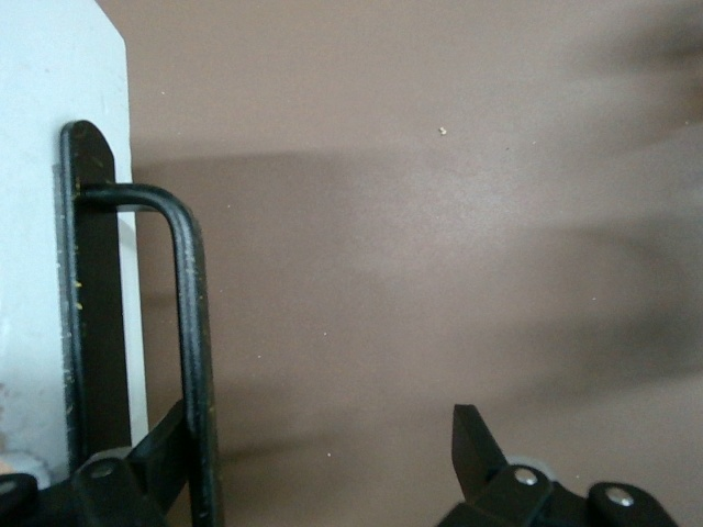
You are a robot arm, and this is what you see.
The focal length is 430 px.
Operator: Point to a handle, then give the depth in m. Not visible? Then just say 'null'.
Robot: (197, 329), 0.131 m
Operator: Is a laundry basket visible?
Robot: No
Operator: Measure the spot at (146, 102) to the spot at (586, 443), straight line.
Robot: Roughly 0.383 m
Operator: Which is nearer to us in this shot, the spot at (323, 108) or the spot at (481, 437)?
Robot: The spot at (481, 437)
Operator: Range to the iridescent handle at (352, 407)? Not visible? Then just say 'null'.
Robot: null
